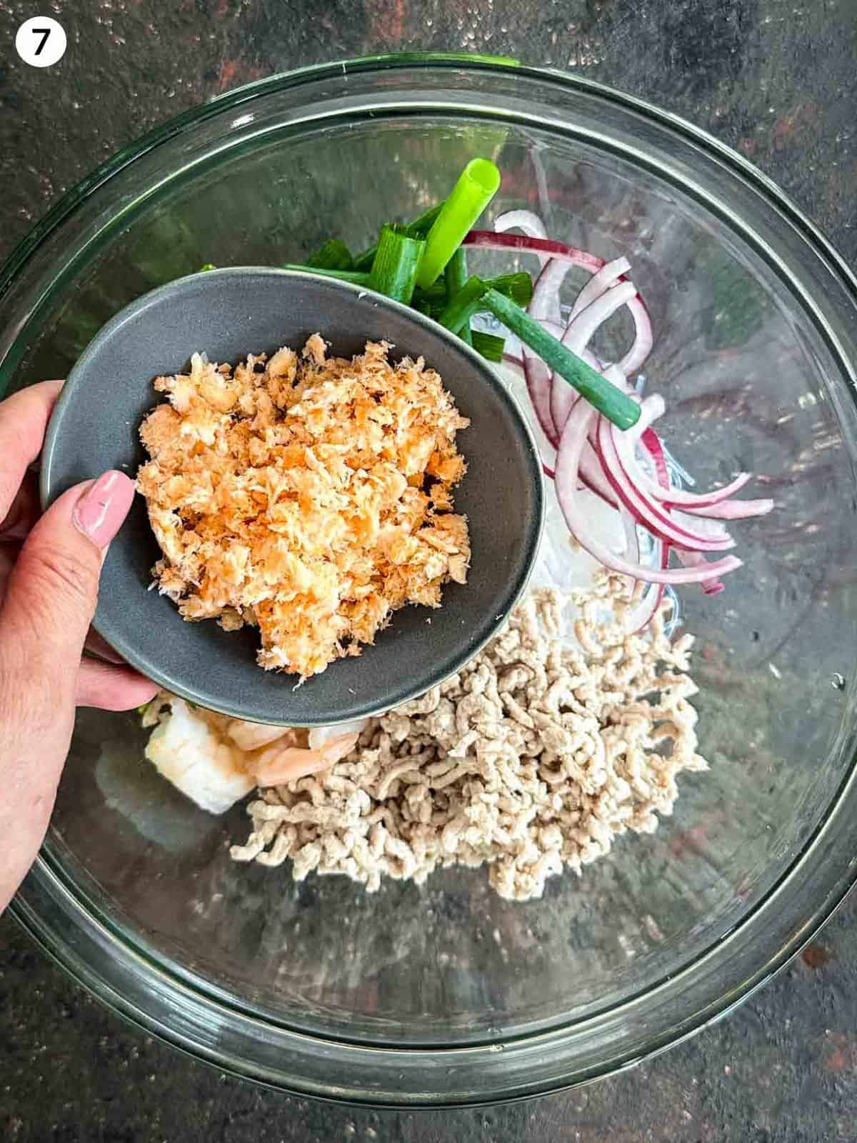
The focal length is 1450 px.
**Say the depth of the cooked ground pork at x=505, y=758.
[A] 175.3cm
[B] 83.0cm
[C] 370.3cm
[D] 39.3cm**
D

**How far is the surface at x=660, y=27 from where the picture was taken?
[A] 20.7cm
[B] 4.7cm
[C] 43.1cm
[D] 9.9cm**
C

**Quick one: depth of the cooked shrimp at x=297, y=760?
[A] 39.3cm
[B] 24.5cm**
A

